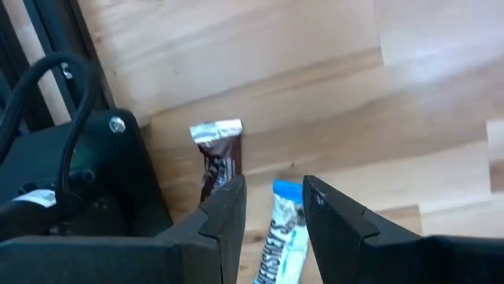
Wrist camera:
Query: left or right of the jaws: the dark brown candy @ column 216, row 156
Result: left
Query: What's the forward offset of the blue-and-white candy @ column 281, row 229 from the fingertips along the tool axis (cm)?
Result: 3.9 cm
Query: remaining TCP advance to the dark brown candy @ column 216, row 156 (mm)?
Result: 52 mm
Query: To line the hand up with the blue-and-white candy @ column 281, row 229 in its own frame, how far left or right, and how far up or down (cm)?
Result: right: 0.8 cm / down: 5.2 cm
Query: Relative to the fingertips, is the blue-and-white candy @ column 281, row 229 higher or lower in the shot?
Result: lower
